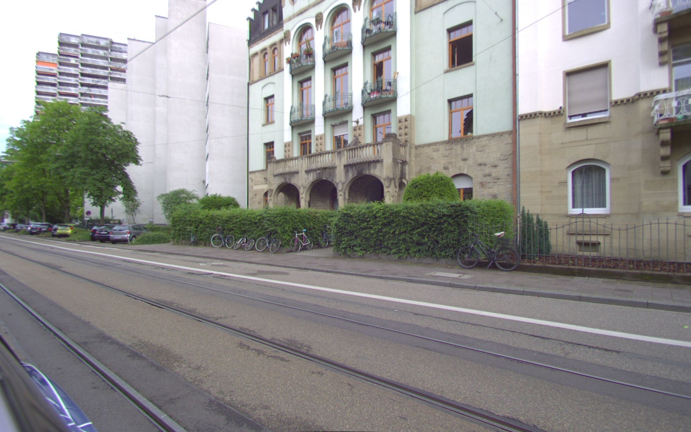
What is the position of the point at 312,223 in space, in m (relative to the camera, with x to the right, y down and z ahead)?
(-1.36, 0.42, 17.61)

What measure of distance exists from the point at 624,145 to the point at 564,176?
2143 mm

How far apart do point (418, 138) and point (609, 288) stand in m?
12.7

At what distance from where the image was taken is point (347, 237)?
46.0 ft

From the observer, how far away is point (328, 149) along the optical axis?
22.4 m

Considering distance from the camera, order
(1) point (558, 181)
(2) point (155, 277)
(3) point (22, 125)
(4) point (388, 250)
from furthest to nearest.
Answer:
(3) point (22, 125) > (1) point (558, 181) > (4) point (388, 250) > (2) point (155, 277)

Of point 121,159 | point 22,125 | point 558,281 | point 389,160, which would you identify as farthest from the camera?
point 22,125

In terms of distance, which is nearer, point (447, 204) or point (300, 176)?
point (447, 204)

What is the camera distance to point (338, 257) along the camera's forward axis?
13.8m

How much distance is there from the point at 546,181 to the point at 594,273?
23.0 feet

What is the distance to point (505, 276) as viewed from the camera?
8.95 meters

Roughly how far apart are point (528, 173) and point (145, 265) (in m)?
15.4

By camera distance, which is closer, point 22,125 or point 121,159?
point 121,159

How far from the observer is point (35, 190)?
5072 cm

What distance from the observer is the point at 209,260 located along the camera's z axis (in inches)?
561

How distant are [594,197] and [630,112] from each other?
323 centimetres

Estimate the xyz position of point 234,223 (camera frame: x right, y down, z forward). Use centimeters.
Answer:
(-562, 42, 1913)

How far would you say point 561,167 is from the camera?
14.6 metres

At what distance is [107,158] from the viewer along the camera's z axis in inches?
1321

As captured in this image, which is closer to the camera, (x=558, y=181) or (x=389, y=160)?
(x=558, y=181)

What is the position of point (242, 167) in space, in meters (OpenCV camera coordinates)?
(-9.35, -4.40, 34.30)

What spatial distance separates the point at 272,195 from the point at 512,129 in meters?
14.5

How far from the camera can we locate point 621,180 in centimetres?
1333
